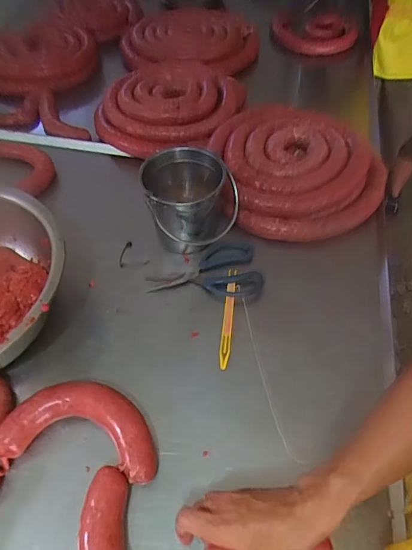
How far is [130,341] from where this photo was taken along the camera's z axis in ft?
2.06

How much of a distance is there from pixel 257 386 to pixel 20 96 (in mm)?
850

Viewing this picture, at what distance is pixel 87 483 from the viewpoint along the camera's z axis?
1.712ft

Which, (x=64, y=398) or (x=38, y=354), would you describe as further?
(x=38, y=354)

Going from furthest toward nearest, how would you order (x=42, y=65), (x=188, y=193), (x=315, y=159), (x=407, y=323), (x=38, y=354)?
(x=407, y=323)
(x=42, y=65)
(x=315, y=159)
(x=188, y=193)
(x=38, y=354)

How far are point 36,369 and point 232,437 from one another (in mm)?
292

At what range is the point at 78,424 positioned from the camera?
0.55 metres

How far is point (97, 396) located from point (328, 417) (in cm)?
30.8

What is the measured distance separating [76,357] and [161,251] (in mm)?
229

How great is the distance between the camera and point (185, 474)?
525 millimetres

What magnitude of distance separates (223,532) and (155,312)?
0.34 meters

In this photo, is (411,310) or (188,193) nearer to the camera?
(188,193)

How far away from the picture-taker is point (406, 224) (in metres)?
1.80

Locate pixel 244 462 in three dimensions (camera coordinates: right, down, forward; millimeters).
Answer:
(49, 238, 535)

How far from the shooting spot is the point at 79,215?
0.81 m

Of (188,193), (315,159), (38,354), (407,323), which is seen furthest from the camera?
(407,323)

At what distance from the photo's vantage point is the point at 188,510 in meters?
0.44

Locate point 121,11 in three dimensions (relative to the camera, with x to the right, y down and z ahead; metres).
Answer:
(-0.223, -0.694, 1.106)

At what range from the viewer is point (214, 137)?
2.741ft

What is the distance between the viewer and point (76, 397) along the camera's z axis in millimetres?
539

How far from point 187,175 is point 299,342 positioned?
0.34 m

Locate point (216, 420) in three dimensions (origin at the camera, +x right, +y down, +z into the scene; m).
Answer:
(0.014, 0.195, 0.563)

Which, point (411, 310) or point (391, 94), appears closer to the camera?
point (391, 94)
